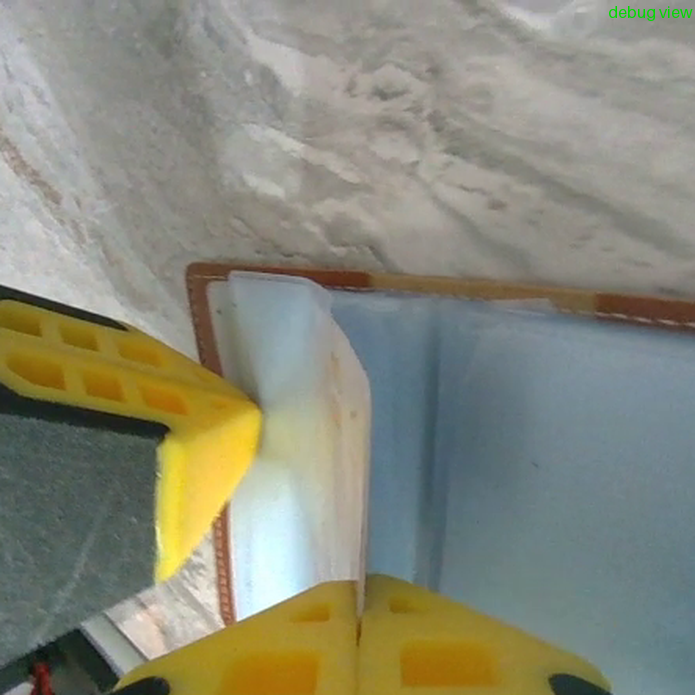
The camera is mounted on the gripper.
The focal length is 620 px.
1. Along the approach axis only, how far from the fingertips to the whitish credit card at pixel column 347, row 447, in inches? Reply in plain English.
Roughly 1.2 inches ahead of the tips.
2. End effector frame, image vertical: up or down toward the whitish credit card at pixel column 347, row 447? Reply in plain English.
Looks like up.
